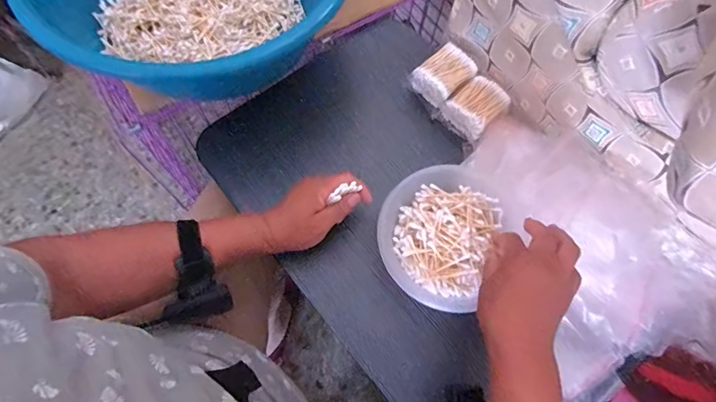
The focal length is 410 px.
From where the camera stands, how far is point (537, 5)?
1.532 ft

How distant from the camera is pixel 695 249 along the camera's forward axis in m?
0.481

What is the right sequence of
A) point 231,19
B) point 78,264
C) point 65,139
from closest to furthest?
point 78,264 → point 231,19 → point 65,139

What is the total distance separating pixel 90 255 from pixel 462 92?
1.570ft

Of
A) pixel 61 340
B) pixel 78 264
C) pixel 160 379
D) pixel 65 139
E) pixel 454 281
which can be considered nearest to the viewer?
pixel 61 340

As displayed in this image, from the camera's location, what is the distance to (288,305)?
2.889ft

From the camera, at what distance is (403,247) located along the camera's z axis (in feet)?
1.531

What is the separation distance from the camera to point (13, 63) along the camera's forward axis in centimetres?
111.5

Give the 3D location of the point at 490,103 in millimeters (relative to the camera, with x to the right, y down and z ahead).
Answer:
(179, -131, 557)

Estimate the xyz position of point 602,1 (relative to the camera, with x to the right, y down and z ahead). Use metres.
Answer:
(0.235, -0.191, 0.396)

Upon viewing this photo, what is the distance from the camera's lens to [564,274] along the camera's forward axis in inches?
15.59

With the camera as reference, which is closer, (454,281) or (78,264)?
(78,264)

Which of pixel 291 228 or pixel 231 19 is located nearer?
pixel 291 228

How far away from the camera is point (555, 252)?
40.8 cm

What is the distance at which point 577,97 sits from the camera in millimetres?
497

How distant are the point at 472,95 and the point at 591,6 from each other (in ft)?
0.592

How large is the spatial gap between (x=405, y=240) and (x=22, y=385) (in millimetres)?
347

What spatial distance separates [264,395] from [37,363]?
233 mm

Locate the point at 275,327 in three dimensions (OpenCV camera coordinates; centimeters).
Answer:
(-16.4, 25.3, 82.7)

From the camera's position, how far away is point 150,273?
412 millimetres

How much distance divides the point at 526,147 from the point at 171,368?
45.1cm

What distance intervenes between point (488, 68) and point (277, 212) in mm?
358

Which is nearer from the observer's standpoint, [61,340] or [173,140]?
[61,340]
